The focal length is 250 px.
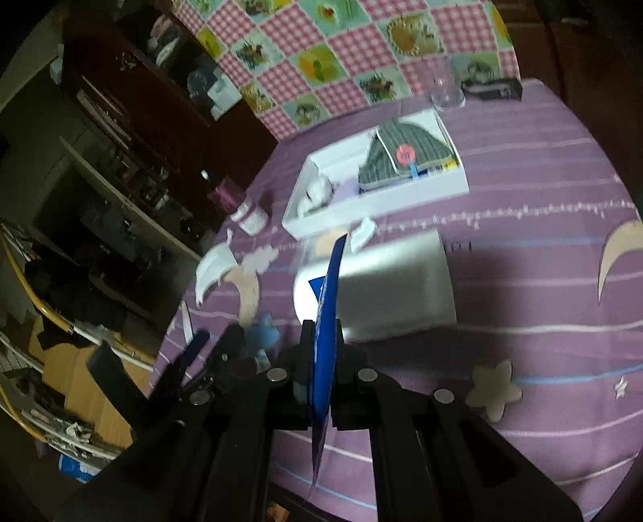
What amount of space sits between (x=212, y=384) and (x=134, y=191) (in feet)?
8.543

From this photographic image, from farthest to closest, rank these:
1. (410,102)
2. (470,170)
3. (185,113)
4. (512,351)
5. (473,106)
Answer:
1. (185,113)
2. (410,102)
3. (473,106)
4. (470,170)
5. (512,351)

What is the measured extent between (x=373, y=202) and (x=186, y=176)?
1.260m

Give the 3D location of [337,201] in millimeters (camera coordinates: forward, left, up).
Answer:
(344, -27, 90)

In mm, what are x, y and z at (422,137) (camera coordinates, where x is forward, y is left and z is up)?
(258, -129, 158)

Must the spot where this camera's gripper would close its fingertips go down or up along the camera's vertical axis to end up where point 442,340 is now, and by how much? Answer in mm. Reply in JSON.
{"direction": "down", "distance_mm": 29}

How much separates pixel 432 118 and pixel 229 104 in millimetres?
722

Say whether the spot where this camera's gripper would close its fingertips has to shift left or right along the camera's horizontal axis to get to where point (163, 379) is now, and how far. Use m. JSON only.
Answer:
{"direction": "left", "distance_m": 0.174}

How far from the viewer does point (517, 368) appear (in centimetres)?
13.3

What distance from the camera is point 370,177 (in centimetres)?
30.4

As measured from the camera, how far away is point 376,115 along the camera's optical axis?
20.07 inches

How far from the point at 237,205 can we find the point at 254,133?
1.706ft

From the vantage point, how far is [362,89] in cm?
50.9

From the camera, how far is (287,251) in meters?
0.394

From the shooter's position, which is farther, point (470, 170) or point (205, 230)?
point (205, 230)

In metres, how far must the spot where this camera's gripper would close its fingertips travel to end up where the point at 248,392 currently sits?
0.067

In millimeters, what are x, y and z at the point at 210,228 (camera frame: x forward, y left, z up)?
(1673, 786, 267)

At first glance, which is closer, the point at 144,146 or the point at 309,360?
the point at 309,360

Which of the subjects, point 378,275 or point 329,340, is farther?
point 378,275

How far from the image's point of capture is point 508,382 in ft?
0.433

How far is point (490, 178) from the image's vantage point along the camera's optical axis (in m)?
0.239

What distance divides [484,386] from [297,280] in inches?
7.68

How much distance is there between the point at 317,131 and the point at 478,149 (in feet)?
1.640

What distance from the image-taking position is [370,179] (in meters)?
0.305

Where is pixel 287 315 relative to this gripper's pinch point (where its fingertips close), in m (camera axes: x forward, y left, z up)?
(0.182, 0.040, -0.029)

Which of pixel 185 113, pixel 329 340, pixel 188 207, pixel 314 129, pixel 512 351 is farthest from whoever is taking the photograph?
pixel 188 207

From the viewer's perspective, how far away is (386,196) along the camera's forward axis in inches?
11.24
